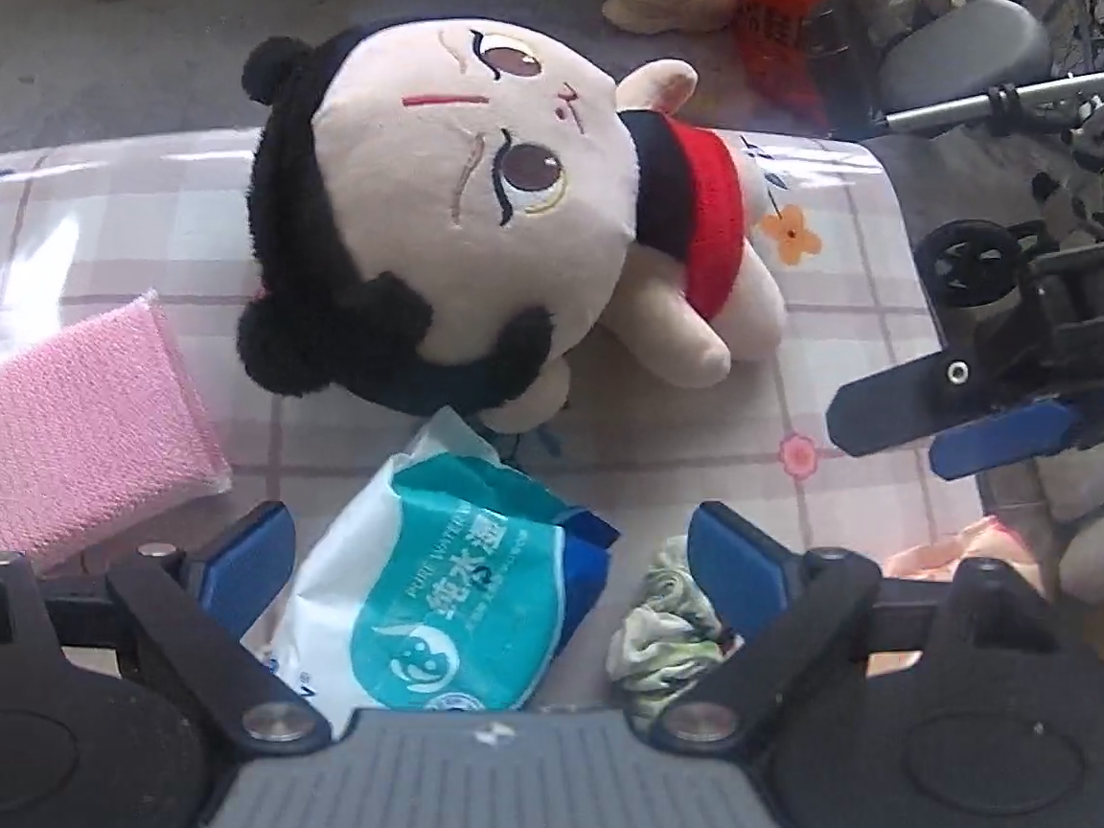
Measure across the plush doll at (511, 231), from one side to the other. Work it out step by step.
Actual span ≈ 15.0 cm
Opposite edges: (506, 432), (518, 25)
Span in pixels = √((518 − 506)² + (432 − 25)²) = 407 px
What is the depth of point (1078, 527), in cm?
73.4
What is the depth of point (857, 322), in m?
0.335
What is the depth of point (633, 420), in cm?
29.7
